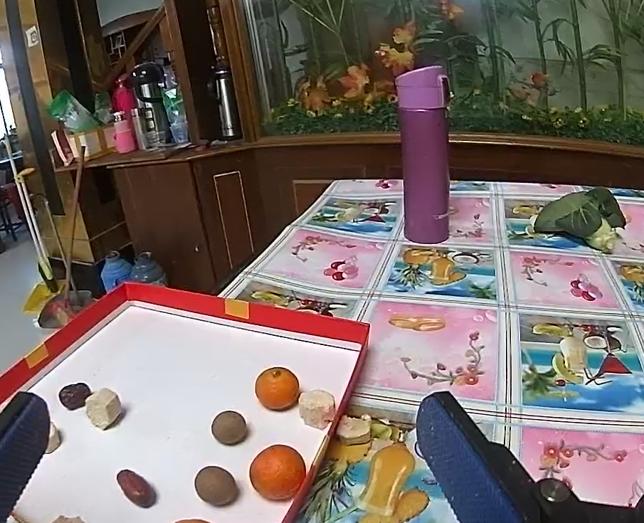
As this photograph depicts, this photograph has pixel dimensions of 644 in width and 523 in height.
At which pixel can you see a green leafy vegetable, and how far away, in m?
(586, 215), 0.513 m

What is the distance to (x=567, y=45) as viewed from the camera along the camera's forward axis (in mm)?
1160

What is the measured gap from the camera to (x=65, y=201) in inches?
75.28

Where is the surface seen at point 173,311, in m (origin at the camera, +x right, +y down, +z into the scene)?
(-0.147, 0.050, 0.419)

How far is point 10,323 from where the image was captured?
1928 mm

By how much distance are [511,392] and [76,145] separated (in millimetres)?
2007

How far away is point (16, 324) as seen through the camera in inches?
75.75

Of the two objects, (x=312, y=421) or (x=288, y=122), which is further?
(x=288, y=122)

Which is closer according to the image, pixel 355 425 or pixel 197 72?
pixel 355 425

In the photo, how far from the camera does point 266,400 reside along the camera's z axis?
0.979ft

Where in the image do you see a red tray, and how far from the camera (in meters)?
(294, 317), 0.380 meters

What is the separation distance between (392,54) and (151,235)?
119.0 centimetres

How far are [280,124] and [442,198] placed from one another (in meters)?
1.157

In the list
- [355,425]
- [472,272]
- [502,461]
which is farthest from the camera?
[472,272]

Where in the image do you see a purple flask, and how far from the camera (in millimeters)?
(425, 155), 526 millimeters

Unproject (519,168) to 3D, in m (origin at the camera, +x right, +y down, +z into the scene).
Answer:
(0.651, -0.295, 1.297)

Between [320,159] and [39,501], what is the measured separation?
142.1cm

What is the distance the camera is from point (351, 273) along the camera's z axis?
1.687 feet

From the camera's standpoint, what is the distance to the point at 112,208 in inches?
82.60

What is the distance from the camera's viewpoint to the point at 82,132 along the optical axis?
171.7cm
